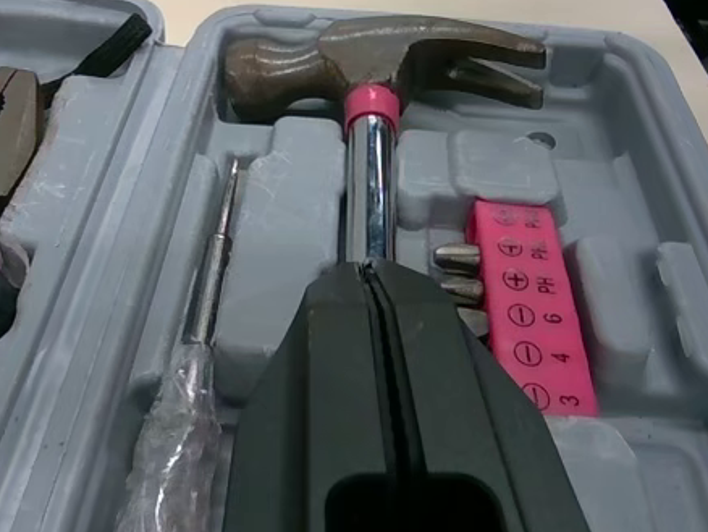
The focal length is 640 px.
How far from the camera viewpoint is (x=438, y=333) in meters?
0.074

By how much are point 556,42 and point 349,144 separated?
6.7 centimetres

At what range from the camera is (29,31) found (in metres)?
0.163

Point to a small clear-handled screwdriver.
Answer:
[181, 430]

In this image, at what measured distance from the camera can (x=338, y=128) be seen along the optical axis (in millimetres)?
146

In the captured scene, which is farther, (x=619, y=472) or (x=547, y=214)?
(x=547, y=214)

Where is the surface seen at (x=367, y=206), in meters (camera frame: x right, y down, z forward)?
(0.002, -0.012, 0.126)

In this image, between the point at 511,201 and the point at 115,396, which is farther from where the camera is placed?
the point at 511,201

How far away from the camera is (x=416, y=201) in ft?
0.430

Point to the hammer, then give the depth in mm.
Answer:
[370,59], 151 mm

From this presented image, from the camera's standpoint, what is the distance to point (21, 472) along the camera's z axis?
0.299ft

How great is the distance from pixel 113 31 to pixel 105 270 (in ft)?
0.267

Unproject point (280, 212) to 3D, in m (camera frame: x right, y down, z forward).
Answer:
(-0.015, -0.011, 0.126)

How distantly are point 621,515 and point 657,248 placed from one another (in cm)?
5.7

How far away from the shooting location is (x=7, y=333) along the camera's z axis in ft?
0.342

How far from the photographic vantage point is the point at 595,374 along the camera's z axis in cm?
11.3

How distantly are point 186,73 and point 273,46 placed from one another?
2.5 cm

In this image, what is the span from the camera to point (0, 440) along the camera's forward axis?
3.68 inches

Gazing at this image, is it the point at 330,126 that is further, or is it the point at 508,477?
the point at 330,126
